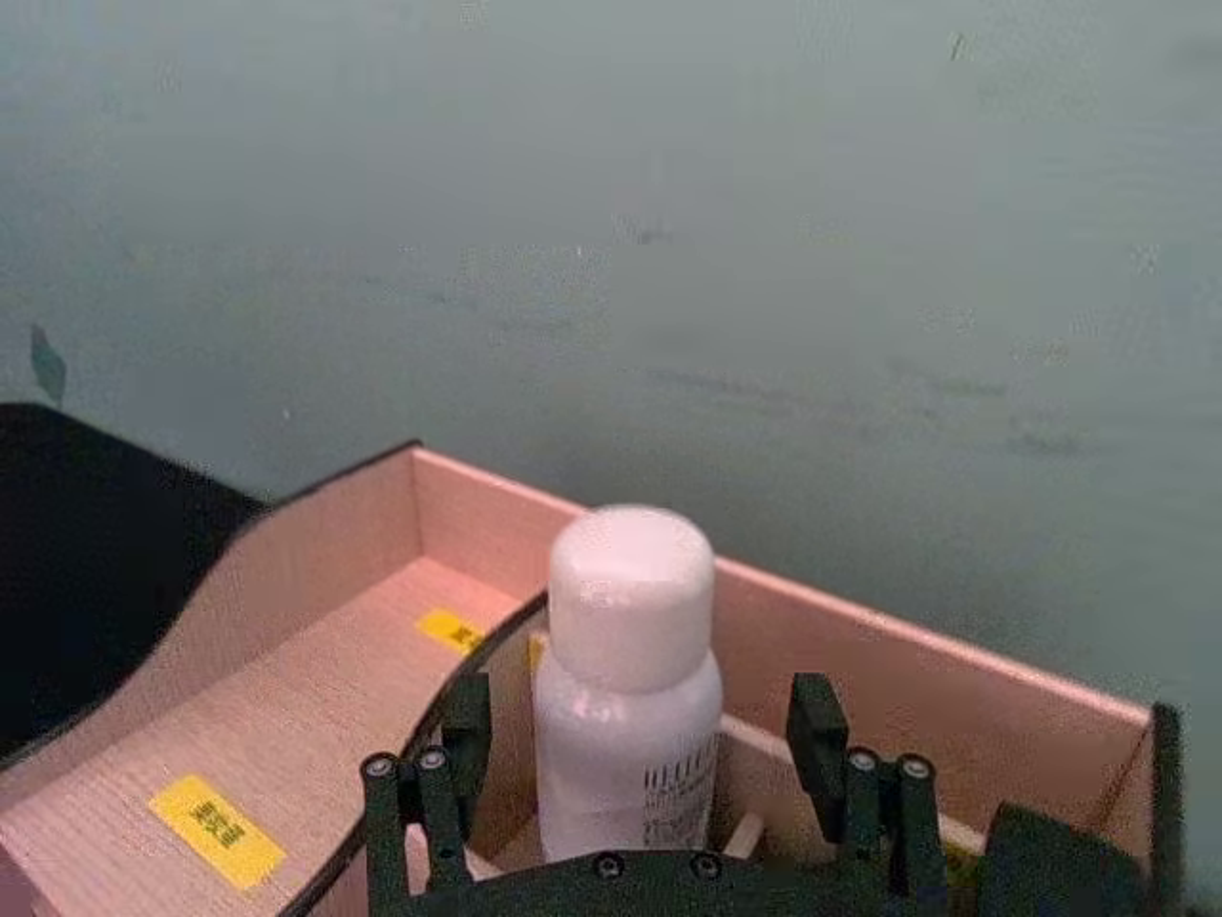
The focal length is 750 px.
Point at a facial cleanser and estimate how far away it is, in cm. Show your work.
Position in the image: (627, 698)
Opposite edges: (531, 686), (720, 677)
Apparent size = √((720 - 531)² + (686 - 677)²) = 189 px
Real size ≈ 4.3 cm
Distance from the camera = focal length × real size / apparent size = 750 × 4.3 / 189 = 17.1 cm
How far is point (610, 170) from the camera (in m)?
0.31
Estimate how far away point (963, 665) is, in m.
0.21
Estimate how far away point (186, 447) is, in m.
0.59
